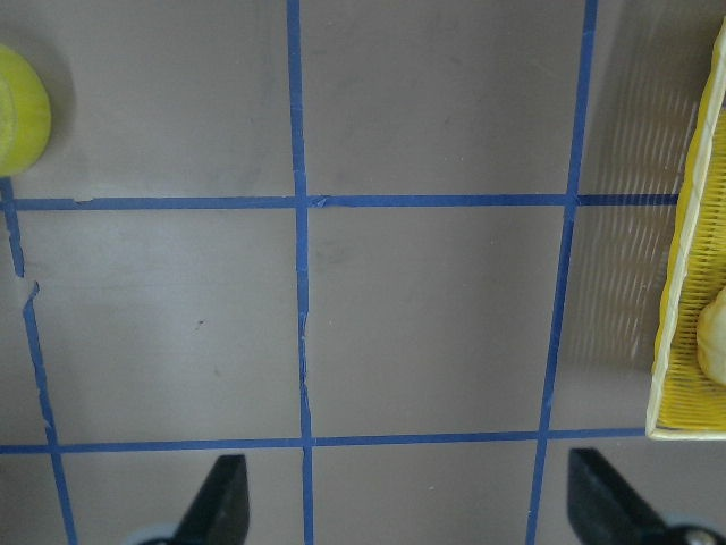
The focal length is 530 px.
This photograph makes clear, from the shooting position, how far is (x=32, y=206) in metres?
0.446

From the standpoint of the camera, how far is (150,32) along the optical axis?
41.0cm

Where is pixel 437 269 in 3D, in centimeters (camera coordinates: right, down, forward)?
(6.5, -0.3, 47.8)

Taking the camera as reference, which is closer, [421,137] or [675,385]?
[421,137]

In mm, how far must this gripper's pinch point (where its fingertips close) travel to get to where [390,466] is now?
403

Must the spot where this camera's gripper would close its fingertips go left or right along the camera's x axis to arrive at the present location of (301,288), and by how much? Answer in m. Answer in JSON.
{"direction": "left", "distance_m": 0.070}

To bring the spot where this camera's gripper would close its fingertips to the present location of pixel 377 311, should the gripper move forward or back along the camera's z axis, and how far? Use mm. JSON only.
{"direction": "forward", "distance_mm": 327}

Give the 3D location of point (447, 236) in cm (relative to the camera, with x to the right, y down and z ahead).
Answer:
(7.3, -3.2, 47.0)

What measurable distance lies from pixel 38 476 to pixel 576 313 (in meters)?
0.551

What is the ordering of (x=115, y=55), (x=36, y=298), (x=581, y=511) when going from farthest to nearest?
(x=36, y=298) > (x=115, y=55) > (x=581, y=511)

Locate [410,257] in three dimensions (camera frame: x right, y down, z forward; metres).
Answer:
(0.040, -0.014, 0.474)

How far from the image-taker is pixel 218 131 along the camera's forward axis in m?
0.434

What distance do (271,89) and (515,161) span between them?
0.699 feet

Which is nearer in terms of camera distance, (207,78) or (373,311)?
(207,78)

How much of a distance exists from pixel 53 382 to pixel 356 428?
0.290 meters

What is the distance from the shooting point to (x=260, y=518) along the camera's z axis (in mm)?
549

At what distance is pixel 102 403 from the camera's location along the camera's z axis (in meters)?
0.502

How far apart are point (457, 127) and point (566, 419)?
1.019ft

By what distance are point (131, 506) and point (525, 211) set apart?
48.6 cm

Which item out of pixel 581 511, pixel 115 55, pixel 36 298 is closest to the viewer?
pixel 581 511

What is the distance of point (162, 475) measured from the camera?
528 mm

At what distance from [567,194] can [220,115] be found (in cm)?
30.4

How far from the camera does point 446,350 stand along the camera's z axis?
0.503 metres

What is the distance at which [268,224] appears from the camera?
0.459m

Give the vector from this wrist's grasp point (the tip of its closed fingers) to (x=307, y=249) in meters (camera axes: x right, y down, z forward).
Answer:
(-0.063, -0.078, 0.307)

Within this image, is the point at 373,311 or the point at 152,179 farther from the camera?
the point at 373,311

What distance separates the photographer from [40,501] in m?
0.531
